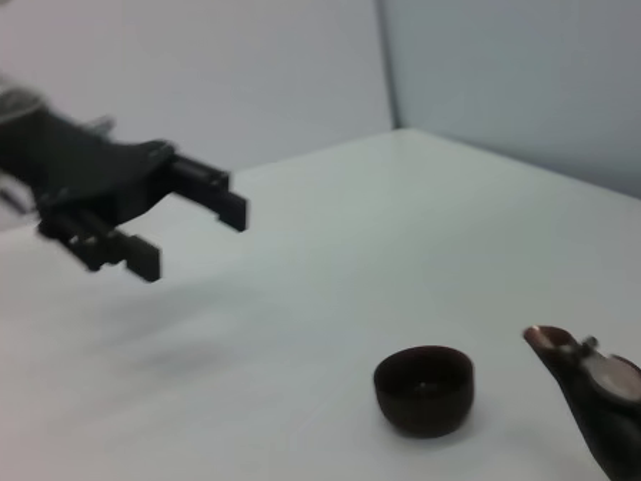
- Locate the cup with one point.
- (423, 388)
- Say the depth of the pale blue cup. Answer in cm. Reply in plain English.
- I don't see any pale blue cup in this image.
